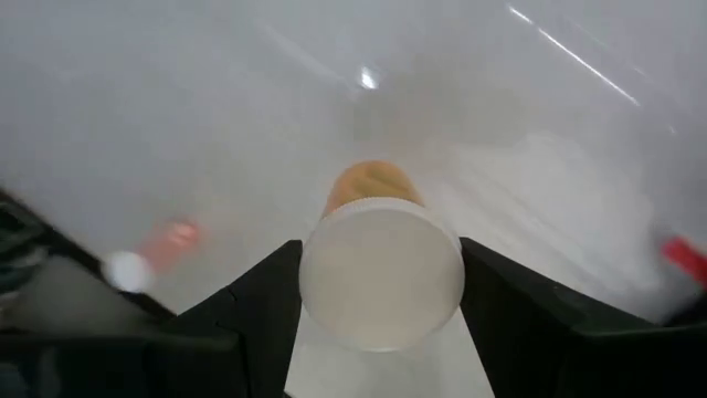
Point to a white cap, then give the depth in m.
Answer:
[380,271], 0.091 m

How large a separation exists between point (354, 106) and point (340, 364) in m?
0.209

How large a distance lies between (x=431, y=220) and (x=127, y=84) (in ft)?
0.919

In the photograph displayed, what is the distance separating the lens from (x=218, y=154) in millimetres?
267

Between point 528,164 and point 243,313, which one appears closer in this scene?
point 243,313

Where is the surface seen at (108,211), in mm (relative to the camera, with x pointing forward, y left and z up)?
(317, 217, -13)

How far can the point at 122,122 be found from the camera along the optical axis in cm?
28.5

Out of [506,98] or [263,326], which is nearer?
[263,326]

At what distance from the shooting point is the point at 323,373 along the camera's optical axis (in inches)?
12.10

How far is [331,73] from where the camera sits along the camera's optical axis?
226 millimetres

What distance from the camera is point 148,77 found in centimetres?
26.5

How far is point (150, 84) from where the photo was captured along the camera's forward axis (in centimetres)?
26.6

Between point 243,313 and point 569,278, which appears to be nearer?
point 243,313

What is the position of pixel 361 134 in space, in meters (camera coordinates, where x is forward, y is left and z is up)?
(0.232, -0.005, 0.040)

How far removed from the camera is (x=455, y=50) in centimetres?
20.3

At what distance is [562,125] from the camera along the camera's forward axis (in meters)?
0.200

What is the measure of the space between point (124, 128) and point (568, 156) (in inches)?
12.52

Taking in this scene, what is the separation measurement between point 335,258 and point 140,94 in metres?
0.257
